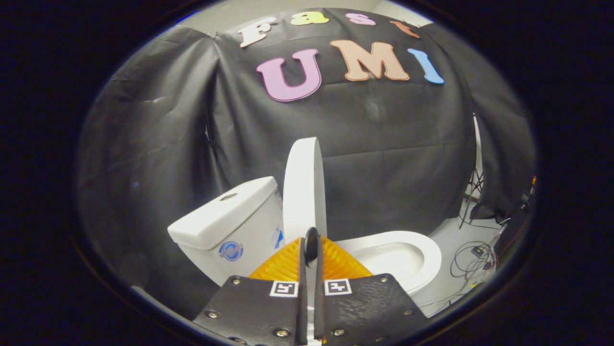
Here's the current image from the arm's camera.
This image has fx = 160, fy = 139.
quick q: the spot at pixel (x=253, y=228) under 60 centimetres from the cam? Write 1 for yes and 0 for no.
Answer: 1
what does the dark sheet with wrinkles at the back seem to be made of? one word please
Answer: fabric
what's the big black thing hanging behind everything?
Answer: it's a black cloth backdrop.
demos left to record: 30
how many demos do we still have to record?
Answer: there are 30 demos left to record.
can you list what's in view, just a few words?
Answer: toilet, gripper, colorful letters, dark backdrop, cables
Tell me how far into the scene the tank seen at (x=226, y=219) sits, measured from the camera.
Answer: 20.7 centimetres
